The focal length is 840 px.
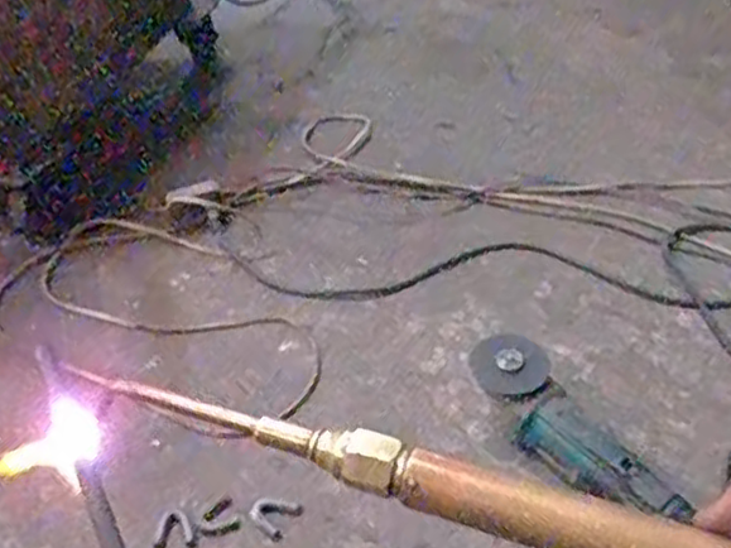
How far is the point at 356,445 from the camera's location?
1.240 feet

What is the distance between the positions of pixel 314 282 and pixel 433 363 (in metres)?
0.226

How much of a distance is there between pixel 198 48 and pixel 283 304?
523mm

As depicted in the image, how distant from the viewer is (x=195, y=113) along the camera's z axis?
4.451ft

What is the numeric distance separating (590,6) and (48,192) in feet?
3.123

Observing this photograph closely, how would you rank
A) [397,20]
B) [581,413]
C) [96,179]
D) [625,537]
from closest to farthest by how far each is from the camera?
[625,537] → [581,413] → [96,179] → [397,20]

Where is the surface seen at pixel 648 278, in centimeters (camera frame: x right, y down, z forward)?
(38.3, 0.6, 114.3)

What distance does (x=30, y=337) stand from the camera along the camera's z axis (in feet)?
3.816

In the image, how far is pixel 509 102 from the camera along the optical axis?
4.985 feet

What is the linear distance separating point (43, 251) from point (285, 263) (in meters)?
0.356

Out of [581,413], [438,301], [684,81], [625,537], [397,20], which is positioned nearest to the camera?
[625,537]

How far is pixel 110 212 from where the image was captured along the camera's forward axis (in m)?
1.259

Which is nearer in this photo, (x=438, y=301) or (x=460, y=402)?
(x=460, y=402)

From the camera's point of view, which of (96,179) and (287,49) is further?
(287,49)

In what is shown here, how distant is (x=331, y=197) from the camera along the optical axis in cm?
130.3

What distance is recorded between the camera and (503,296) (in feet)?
3.745

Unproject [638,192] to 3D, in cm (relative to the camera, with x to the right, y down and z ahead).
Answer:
(40.4, -12.1, 125.1)

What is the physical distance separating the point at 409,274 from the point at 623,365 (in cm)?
31.7

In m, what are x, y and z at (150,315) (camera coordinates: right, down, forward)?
(-0.299, 0.057, 1.175)

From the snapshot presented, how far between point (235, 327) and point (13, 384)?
300 mm

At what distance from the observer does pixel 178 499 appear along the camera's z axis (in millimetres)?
947

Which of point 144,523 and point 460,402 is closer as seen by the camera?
point 144,523

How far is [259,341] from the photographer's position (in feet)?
3.633
